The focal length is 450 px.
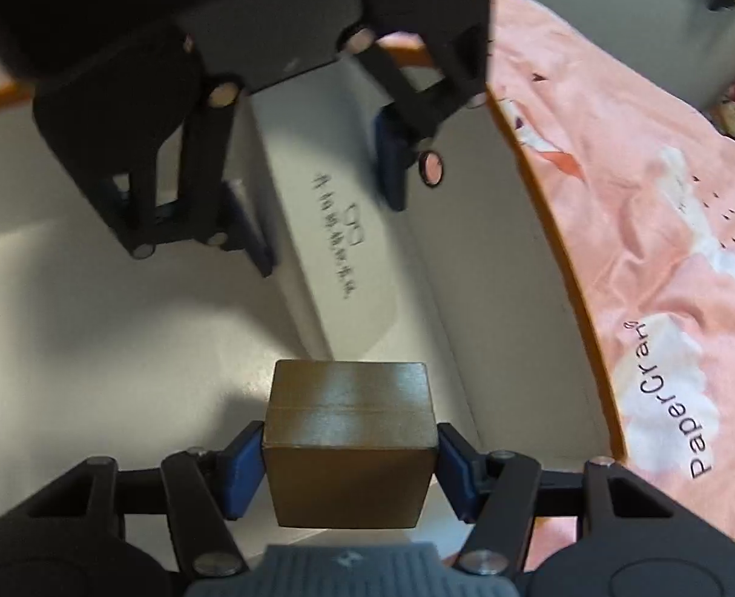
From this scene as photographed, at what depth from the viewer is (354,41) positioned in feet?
0.387

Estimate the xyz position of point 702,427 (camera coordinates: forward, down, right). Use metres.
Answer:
(0.292, 0.102, 0.280)

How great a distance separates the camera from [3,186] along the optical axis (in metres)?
0.171

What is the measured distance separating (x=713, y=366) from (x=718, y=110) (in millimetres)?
1847

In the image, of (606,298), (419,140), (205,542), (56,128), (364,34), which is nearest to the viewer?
(205,542)

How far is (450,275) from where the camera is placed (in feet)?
0.874

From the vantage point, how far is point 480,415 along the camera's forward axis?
0.258 meters

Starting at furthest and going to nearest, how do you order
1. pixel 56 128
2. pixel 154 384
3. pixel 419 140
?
pixel 154 384
pixel 419 140
pixel 56 128

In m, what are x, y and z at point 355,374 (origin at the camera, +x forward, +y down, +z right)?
(0.139, 0.023, -0.004)

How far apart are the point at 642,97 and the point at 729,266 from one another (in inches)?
12.40

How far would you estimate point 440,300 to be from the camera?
10.91 inches

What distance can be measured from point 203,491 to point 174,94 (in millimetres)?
95

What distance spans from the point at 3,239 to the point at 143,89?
0.606 feet

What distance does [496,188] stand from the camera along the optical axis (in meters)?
0.226

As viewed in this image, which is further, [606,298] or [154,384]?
[606,298]

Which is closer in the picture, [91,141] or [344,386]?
[91,141]

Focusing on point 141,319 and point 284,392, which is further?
point 141,319

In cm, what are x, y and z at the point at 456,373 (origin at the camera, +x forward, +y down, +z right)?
(26.7, 4.5, 5.4)

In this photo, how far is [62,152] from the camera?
97 mm

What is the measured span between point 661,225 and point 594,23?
1.306 meters

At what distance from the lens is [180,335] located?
22.7cm

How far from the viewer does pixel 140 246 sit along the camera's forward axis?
0.146 meters

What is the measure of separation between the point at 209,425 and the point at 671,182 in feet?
1.835
